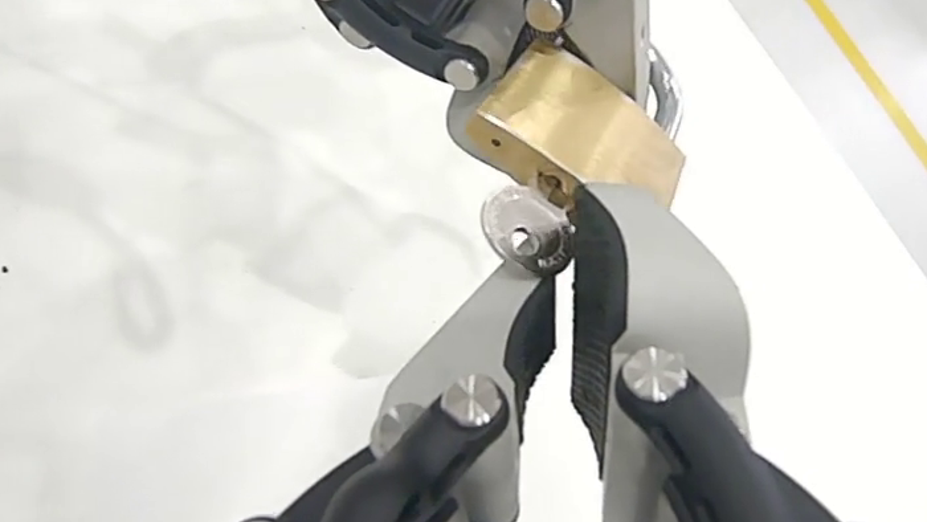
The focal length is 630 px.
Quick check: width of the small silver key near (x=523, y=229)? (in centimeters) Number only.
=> 1.8
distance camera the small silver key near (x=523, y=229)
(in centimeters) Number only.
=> 11.3
